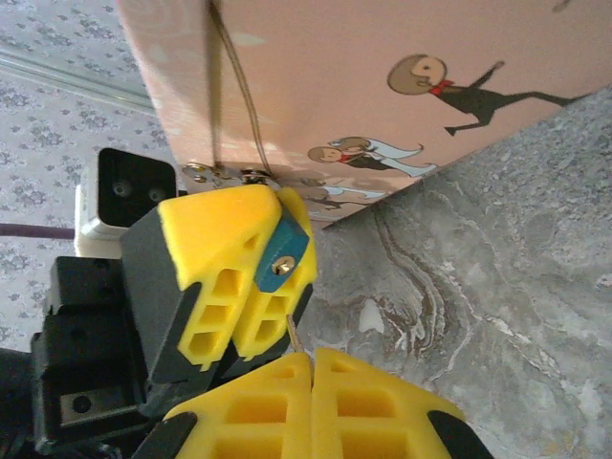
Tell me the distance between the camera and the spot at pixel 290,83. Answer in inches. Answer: Depth: 3.0 inches.
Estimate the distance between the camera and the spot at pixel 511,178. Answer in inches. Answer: 5.4 inches from the camera.
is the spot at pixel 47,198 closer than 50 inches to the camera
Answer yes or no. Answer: Yes.
